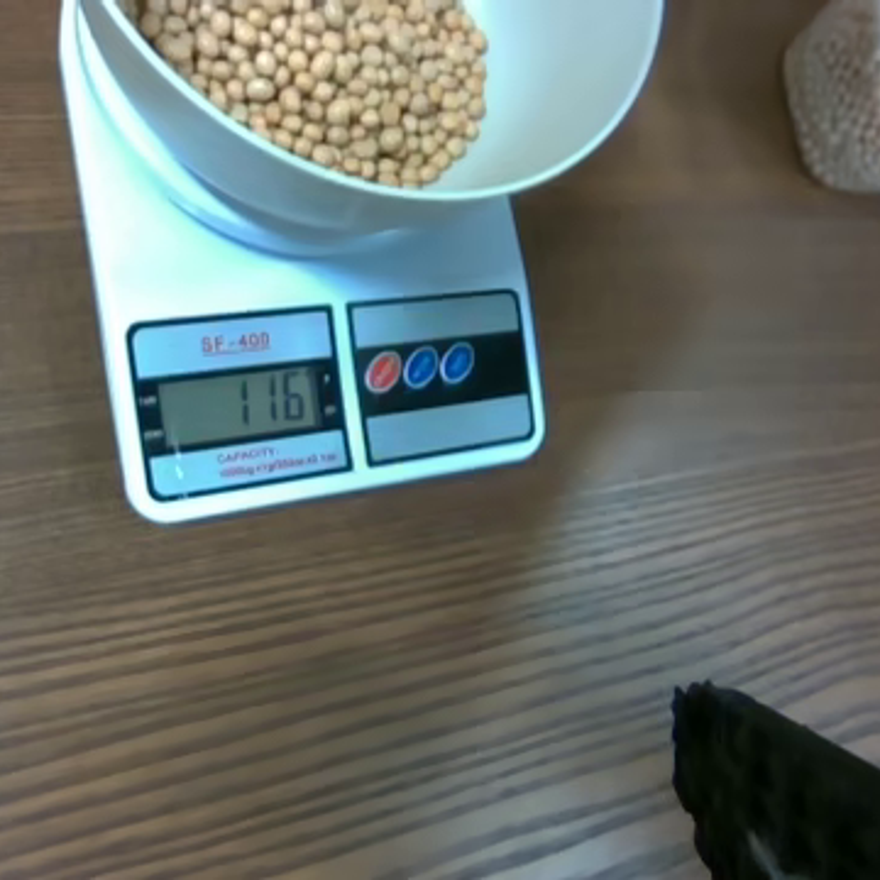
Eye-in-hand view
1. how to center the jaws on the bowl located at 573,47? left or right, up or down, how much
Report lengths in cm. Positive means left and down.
(-7.6, -7.4)
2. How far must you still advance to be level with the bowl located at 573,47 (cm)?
20.1
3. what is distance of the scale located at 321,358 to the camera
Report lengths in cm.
26.3
